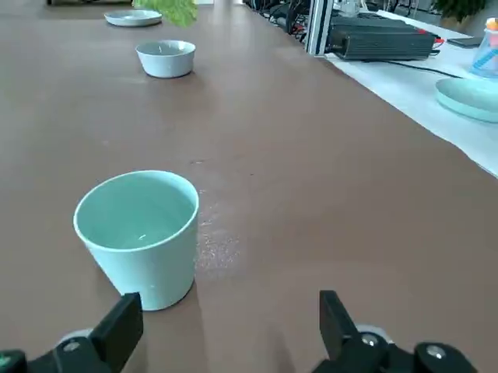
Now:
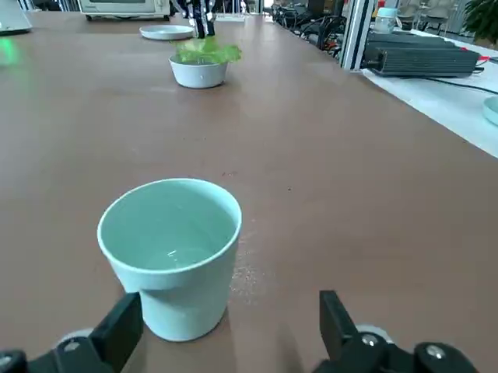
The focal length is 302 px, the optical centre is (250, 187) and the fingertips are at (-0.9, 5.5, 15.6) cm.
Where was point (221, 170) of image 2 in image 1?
[189, 159]
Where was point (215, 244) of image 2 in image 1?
[177, 226]
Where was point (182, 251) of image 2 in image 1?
[151, 234]
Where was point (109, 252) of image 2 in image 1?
[84, 235]
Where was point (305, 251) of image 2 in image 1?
[266, 229]
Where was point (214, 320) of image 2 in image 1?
[181, 292]
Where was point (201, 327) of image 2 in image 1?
[170, 297]
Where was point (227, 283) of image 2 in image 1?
[190, 259]
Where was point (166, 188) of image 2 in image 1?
[134, 180]
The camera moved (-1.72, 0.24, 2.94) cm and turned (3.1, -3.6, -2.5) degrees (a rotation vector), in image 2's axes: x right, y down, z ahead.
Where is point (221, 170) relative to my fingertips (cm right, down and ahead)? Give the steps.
In image 1: (189, 159)
Lens distortion: small
With the camera's turn undone = (189, 159) rotated by (-3.1, 3.6, 2.5) degrees = (210, 173)
Disparity in x = 210 − 221 = -11 px
Pixels from centre = 210 − 250 = -40 px
Depth = (focal length × move right − pixels from centre × move ahead) / disparity = (302 × (-1.72) − (-40) × 2.94) / (-11) = (-519.44 − (-117.6)) / (-11) = -401.84 / (-11) = 36.5 cm
Right of the camera = (x − centre x) × depth / focal length = (221 − 250) × 36.5 / 302 = -3.5 cm
Down from the camera = (y − centre y) × depth / focal length = (170 − 187) × 36.5 / 302 = -2.1 cm
Offset = (right, down, depth) − fingertips = (-3.5, -2.1, 36.5) − (-0.9, 5.5, 15.6) = (-2.6, -7.6, 20.9) cm
Would the fingertips close on that exact spot? no
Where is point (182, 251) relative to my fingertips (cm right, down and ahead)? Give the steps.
In image 1: (151, 234)
Lens distortion: small
With the camera's turn undone = (151, 234) rotated by (-3.1, 3.6, 2.5) degrees = (169, 246)
Disparity in x = 169 − 182 = -13 px
Pixels from centre = 169 − 250 = -81 px
Depth = (focal length × move right − pixels from centre × move ahead) / disparity = (302 × (-1.72) − (-81) × 2.94) / (-13) = (-519.44 − (-238.14)) / (-13) = -281.3 / (-13) = 21.6 cm
Right of the camera = (x − centre x) × depth / focal length = (182 − 250) × 21.6 / 302 = -4.9 cm
Down from the camera = (y − centre y) × depth / focal length = (251 − 187) × 21.6 / 302 = 4.6 cm
Offset = (right, down, depth) − fingertips = (-4.9, 4.6, 21.6) − (-0.9, 5.5, 15.6) = (-4.0, -0.9, 6.0) cm
Would the fingertips close on that exact spot? no
